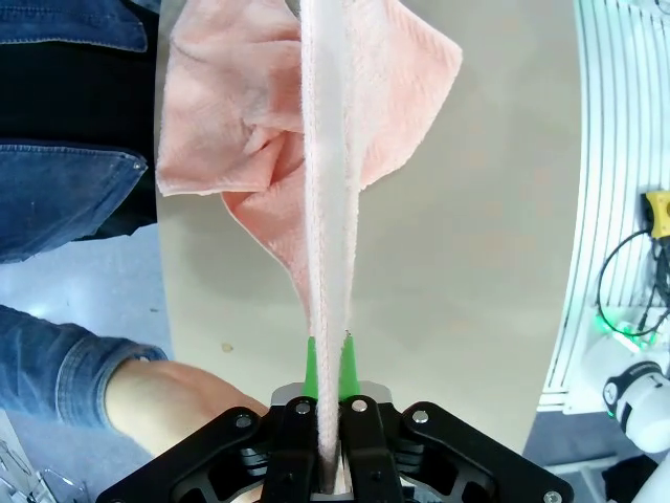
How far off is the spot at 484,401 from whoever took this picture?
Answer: 52.4 cm
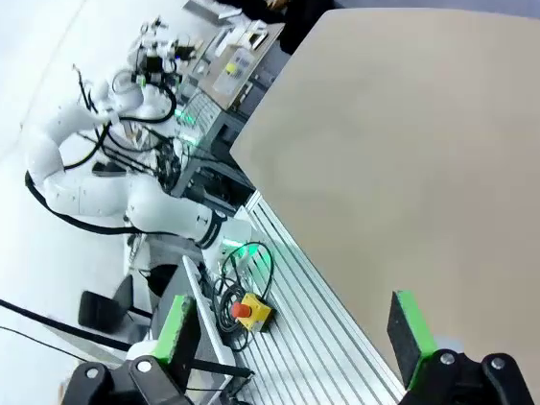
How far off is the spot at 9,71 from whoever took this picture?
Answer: 275.3 cm
